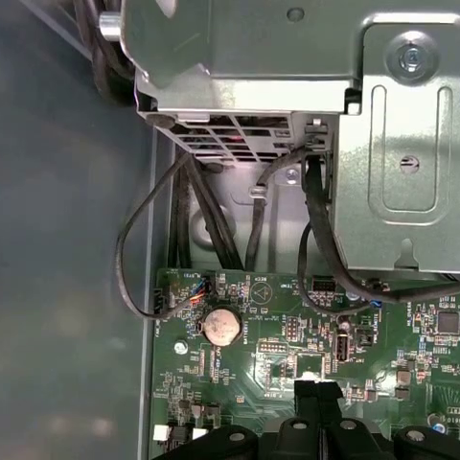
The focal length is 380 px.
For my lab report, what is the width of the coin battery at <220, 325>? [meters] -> About 0.020 m
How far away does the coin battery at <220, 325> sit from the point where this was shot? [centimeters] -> About 20.5 cm
